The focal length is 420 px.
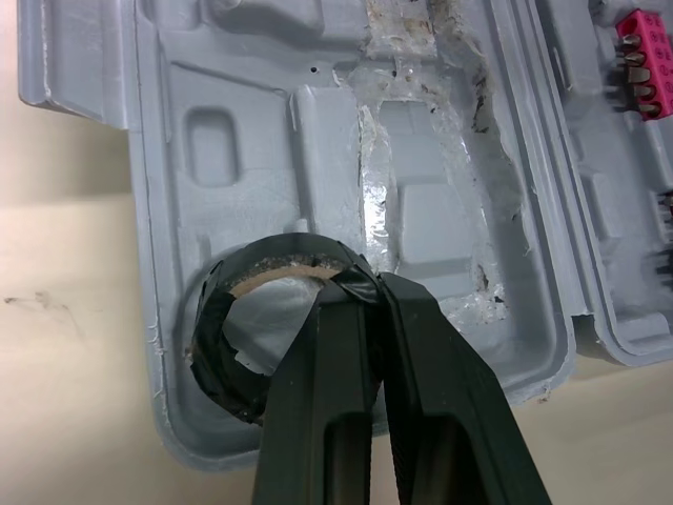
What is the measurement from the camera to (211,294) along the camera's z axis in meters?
0.086

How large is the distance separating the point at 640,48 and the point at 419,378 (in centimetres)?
19.0

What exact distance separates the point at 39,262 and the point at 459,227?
0.416 feet

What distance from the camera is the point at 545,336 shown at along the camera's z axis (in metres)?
0.134

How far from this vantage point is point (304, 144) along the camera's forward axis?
0.124 m

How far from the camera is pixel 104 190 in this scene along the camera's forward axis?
0.118 metres

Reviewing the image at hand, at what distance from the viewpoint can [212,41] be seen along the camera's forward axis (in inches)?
4.91

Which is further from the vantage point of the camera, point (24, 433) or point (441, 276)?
point (441, 276)

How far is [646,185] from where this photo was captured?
165 millimetres

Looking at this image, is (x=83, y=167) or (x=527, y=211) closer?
(x=83, y=167)

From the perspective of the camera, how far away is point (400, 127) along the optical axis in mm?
140

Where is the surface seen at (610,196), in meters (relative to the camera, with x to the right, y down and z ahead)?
(0.106, -0.022, 0.157)

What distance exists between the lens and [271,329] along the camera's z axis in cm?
11.4

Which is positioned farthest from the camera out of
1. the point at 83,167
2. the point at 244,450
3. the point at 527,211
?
the point at 527,211

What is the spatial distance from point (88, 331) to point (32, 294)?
1.8 cm

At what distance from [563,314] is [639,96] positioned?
0.358 ft

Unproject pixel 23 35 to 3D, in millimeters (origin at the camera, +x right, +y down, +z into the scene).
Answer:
(-67, -47, 88)

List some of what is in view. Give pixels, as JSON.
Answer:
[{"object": "black tape roll", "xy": [227, 317]}]
